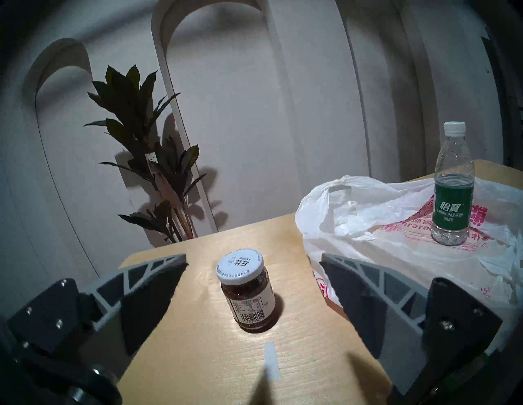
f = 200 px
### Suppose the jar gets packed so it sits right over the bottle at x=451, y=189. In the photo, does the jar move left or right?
Right

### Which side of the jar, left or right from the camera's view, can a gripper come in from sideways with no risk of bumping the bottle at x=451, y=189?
Left

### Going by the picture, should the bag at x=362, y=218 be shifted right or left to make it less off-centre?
Left

